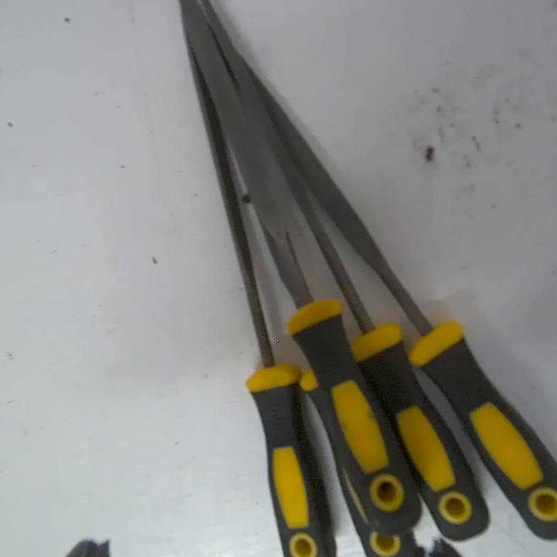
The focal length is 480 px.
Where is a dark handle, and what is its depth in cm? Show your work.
Location: (512, 449)
Opposite edges: (476, 449), (521, 417)
Size in pixels = sqrt((521 - 476)**2 + (449 - 417)**2) = 55 px
Physical size ~ 1.4 cm
Distance from the camera = focal length * physical size / size in pixels = 480 * 1.4 / 55 = 12.2 cm
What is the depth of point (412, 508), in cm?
12.2
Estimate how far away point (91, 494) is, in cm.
17.9
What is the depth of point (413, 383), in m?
0.135
